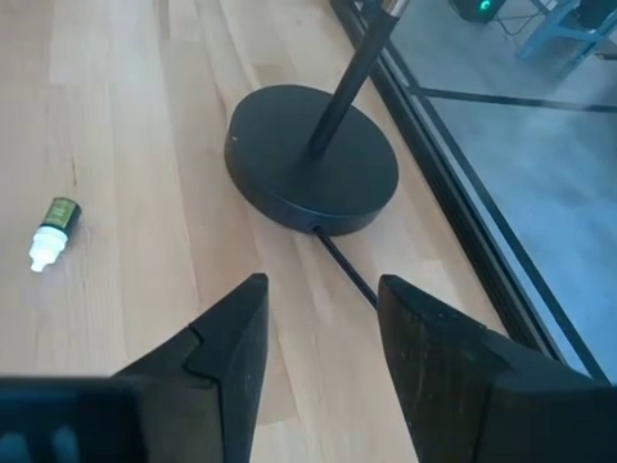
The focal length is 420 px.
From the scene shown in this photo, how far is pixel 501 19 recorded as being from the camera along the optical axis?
3615 mm

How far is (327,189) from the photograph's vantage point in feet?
1.082

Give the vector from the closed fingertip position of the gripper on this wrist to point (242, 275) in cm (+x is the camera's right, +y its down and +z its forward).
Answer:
(-5.0, 1.2, 18.1)

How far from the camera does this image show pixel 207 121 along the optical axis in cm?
36.3

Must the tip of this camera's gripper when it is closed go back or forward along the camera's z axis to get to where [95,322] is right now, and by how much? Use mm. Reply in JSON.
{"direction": "forward", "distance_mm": 127}

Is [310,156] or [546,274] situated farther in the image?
[546,274]

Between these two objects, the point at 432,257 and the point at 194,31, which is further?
the point at 194,31

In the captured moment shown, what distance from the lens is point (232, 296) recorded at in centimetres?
9.1

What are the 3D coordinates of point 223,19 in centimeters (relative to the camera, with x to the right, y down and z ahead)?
(-9.7, -23.8, 46.2)

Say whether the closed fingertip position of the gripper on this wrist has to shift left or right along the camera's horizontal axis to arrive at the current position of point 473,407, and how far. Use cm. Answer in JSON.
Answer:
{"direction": "right", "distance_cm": 2.1}

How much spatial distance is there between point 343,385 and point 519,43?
4011 millimetres

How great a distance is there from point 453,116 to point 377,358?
95.21 inches

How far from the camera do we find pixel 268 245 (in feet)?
1.026

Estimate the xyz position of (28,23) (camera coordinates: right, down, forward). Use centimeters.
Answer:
(-24.9, -18.5, 35.2)

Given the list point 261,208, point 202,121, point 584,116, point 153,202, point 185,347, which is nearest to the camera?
point 185,347

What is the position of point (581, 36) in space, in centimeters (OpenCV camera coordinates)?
(215.4, -154.1, 341.9)

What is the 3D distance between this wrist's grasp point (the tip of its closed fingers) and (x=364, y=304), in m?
0.212

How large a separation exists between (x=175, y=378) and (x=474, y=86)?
3.088 meters

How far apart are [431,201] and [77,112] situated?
32.2cm

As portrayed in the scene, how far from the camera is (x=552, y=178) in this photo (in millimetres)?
2453

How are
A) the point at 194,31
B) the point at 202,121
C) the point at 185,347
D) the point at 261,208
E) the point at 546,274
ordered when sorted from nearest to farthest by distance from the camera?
1. the point at 185,347
2. the point at 261,208
3. the point at 202,121
4. the point at 194,31
5. the point at 546,274

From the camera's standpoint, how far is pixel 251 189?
31.9 cm

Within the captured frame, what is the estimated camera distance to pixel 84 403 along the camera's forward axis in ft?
0.110

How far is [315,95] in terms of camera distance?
0.393 m

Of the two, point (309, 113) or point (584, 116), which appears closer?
point (309, 113)

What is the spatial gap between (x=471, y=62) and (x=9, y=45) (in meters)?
3.144
